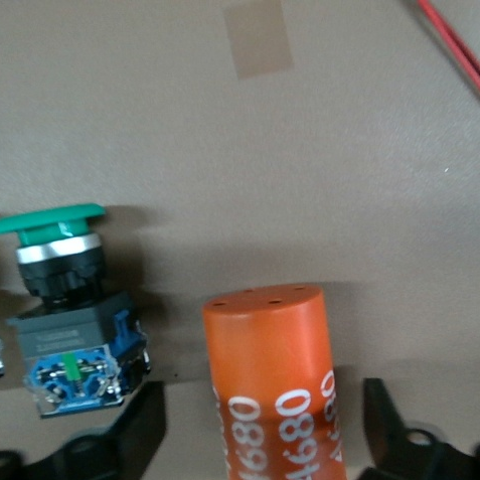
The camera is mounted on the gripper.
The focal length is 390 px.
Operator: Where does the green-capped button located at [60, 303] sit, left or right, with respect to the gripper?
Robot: left
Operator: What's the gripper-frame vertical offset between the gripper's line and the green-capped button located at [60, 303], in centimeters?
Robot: 4.2 cm up
